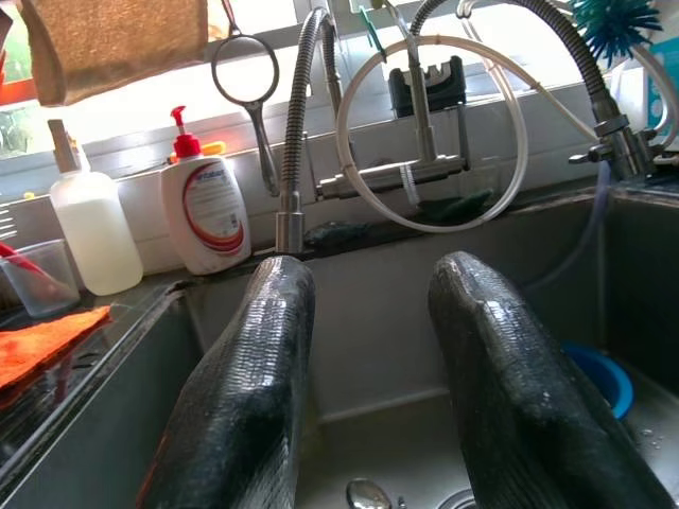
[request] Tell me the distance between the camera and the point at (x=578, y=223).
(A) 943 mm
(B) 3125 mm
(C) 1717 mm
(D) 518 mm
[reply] D
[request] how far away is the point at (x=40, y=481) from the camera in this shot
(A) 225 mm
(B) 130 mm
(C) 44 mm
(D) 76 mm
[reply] A
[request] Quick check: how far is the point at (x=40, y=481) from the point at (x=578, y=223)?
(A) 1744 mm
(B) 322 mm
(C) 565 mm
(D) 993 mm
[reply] C
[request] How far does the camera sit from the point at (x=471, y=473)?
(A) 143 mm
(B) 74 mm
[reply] B
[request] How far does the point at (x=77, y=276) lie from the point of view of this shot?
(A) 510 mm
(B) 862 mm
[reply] A
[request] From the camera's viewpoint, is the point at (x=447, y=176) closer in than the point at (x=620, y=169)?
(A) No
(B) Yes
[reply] A
